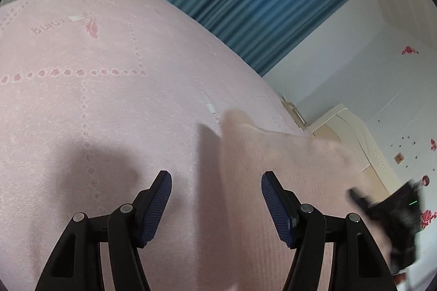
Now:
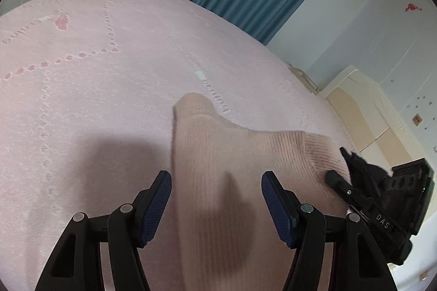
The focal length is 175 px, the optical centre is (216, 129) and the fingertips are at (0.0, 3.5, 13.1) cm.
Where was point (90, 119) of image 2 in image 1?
[129, 137]
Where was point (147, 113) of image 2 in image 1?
[172, 139]
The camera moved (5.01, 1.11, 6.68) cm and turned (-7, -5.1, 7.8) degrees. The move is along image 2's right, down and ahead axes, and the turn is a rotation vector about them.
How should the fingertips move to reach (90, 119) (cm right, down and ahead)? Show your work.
Match in image 1: (129, 137)
Lens distortion: too large to triangulate
Estimated depth ≈ 17.4 cm
Right of the camera ≈ -15.4 cm
Down from the camera ≈ -1.2 cm
From the fingertips = (right, down, depth) − fingertips = (-15.4, -1.2, 17.4) − (0.0, 3.5, 13.1) = (-15.4, -4.7, 4.3) cm
Between the fingers? no
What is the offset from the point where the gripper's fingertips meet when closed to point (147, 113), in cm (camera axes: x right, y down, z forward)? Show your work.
Match in image 1: (172, 139)
Lens distortion: too large to triangulate
Estimated depth ≈ 23.3 cm
Right of the camera ≈ -9.8 cm
Down from the camera ≈ -2.2 cm
From the fingertips = (right, down, depth) − fingertips = (-9.8, -2.2, 23.3) − (0.0, 3.5, 13.1) = (-9.8, -5.7, 10.2) cm
Between the fingers? no
